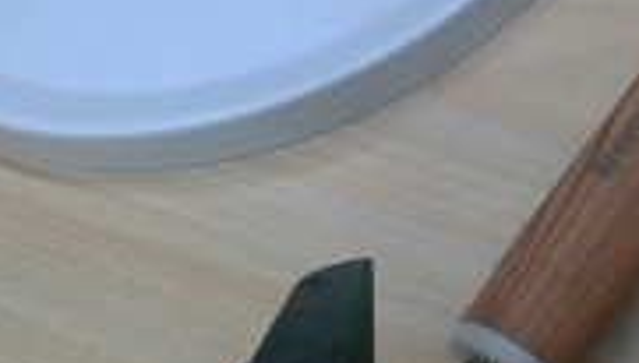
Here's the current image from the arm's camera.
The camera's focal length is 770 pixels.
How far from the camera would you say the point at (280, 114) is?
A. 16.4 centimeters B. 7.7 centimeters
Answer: A
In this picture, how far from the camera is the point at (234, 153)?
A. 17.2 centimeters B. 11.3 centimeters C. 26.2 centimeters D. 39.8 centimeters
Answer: A
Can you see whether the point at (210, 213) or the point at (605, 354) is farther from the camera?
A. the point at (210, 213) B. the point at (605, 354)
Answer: A
